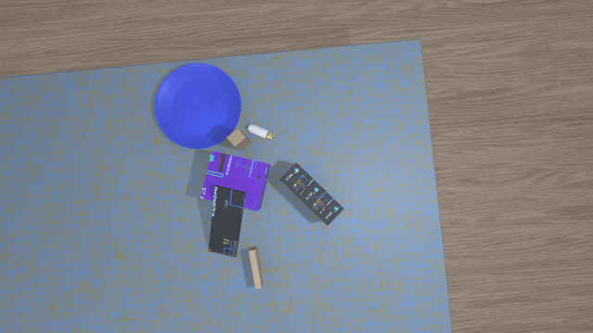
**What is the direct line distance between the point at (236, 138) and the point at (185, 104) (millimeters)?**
179 mm

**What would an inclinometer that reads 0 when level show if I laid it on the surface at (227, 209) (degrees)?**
32°

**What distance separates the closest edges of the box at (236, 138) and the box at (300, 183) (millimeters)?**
102 mm

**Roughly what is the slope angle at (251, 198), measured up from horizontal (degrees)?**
0°

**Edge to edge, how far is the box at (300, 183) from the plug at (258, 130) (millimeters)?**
74 mm

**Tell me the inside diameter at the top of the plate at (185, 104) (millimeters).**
181 mm

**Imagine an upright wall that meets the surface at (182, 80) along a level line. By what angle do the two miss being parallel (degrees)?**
68°

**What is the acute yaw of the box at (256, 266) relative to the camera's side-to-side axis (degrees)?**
80°

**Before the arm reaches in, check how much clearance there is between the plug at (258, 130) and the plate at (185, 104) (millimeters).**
24 mm

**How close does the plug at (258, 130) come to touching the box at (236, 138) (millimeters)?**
11 mm

